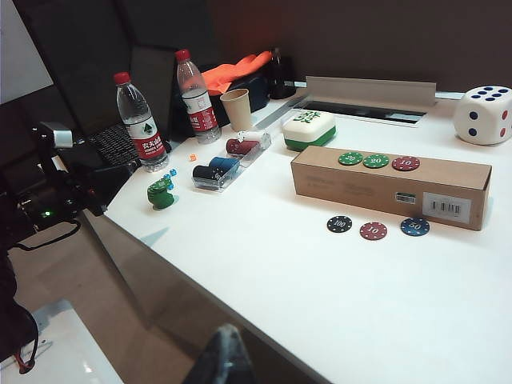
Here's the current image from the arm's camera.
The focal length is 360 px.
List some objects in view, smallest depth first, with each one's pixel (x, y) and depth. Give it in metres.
brown cardboard box: [453, 193]; 0.487 m
blue poker chip: [416, 227]; 0.523 m
red poker chip: [374, 230]; 0.537 m
red poker chip: [407, 163]; 0.543 m
green poker chip: [373, 161]; 0.568 m
black poker chip: [337, 224]; 0.568 m
green poker chip: [348, 158]; 0.592 m
large white die: [483, 116]; 0.629 m
plastic water bottle: [134, 110]; 0.792 m
plastic water bottle: [202, 118]; 0.905 m
paper cup: [236, 103]; 0.912 m
orange glove: [218, 79]; 1.000 m

